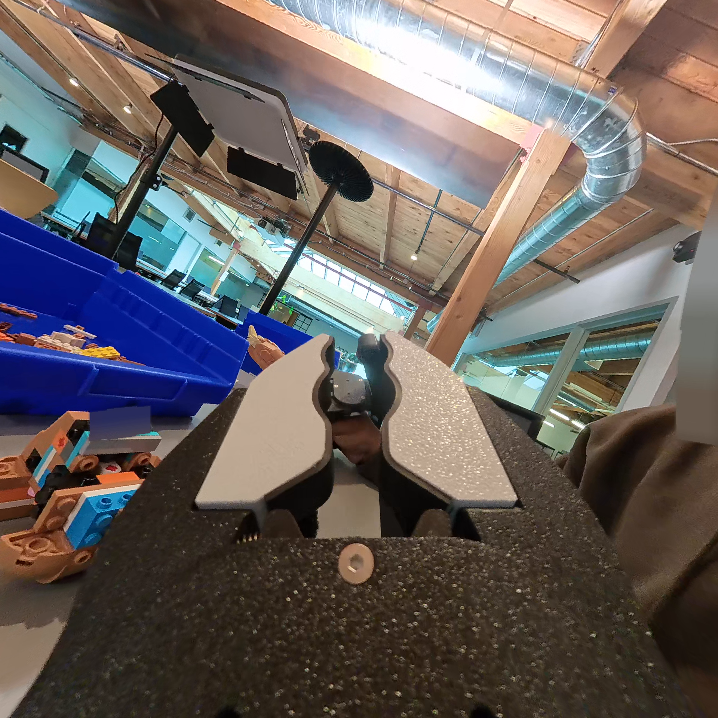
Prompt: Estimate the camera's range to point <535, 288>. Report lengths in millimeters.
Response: It's 4408mm away.

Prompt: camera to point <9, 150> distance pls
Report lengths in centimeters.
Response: It's 178.0cm away.

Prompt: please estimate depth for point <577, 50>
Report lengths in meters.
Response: Around 1.890m.

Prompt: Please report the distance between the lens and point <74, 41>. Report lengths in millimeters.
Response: Roughly 4325mm.

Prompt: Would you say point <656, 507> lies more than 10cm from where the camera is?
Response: Yep

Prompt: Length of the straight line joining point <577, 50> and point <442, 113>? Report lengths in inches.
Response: Close to 33.0in.

